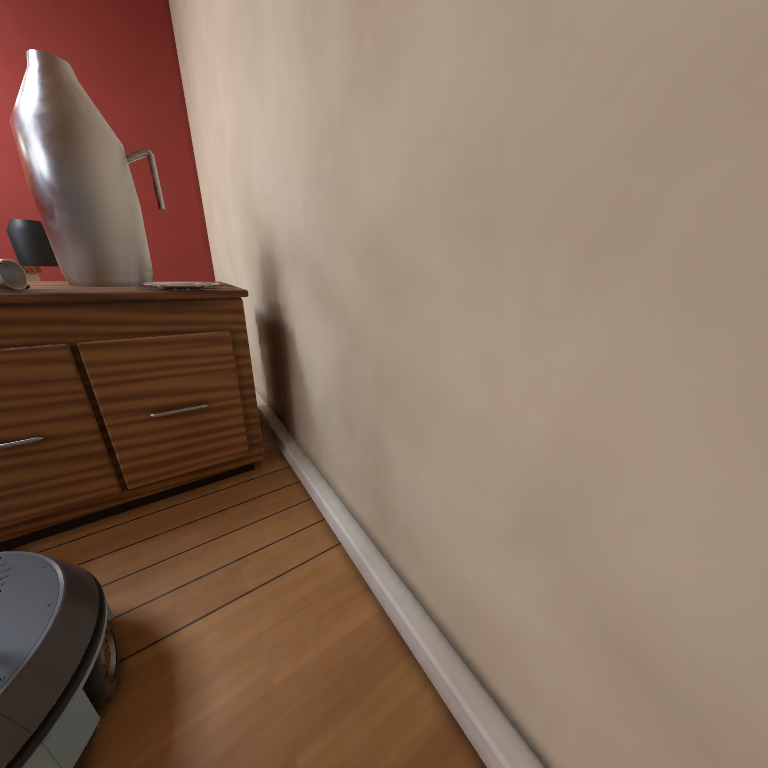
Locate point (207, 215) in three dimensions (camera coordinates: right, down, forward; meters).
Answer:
(-1.559, -1.488, 2.614)

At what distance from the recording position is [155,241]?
261.0 centimetres

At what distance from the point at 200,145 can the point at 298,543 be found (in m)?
2.906

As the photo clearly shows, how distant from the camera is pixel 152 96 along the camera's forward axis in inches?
91.94

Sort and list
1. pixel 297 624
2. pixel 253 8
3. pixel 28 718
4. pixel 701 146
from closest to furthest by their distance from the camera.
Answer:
pixel 701 146 → pixel 28 718 → pixel 297 624 → pixel 253 8

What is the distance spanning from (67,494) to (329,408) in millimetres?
989

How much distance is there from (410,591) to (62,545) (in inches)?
49.95

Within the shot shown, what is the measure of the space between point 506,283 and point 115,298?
121.0 cm

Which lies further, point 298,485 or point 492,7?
point 298,485

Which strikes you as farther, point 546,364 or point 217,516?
point 217,516

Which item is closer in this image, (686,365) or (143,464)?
(686,365)

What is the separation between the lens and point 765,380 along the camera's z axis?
27.1 centimetres

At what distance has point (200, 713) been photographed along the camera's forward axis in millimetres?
688

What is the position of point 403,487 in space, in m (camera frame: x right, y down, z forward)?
(0.054, 0.284, 0.812)

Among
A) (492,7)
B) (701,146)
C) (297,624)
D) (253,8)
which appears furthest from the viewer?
(253,8)

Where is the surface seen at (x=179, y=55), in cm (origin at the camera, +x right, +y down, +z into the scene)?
(-158.0, -253.8, 228.7)

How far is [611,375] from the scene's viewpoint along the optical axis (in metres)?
0.368

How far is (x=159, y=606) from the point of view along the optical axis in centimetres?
89.9

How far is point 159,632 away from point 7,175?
3.180 meters

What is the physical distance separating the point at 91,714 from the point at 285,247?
4.548ft

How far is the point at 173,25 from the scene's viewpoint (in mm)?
2258

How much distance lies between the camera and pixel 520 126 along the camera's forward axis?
40.0cm

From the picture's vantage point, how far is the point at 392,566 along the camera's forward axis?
3.133 ft
